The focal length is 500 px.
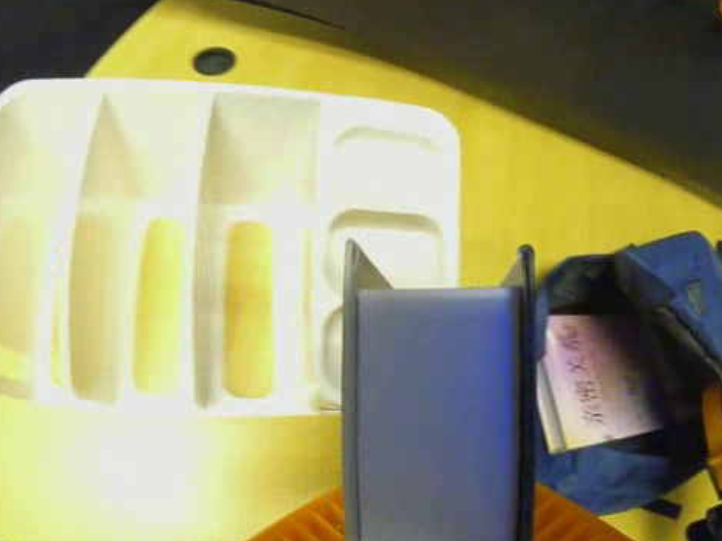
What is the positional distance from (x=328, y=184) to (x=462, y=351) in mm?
285

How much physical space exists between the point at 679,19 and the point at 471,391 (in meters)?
0.469

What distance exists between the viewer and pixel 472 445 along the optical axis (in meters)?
0.095

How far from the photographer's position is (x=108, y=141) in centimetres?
36.0

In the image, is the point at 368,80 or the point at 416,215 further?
the point at 368,80

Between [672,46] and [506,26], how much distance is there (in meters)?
0.179

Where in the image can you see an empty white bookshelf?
(200, 244)

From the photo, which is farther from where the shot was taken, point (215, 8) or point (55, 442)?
point (215, 8)

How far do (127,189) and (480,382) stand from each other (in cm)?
42.7

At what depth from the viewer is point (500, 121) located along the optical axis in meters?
0.646

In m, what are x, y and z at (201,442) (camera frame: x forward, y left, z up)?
(0.426, 0.158, -0.182)

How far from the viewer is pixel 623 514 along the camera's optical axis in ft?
1.628

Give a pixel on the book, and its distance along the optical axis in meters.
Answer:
(434, 451), 0.097 meters

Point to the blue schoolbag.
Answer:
(673, 373)

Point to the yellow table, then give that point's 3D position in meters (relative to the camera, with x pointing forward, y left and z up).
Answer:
[137, 478], at (0.401, 0.226, -0.223)

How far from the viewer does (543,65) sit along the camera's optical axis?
0.491 metres

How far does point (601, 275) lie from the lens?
0.522 metres

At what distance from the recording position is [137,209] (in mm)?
453

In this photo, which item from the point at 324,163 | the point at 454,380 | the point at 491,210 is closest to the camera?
the point at 454,380

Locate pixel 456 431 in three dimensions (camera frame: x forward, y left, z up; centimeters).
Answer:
(9.7, -1.9, -3.9)

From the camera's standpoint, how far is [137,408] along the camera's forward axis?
1.385 ft
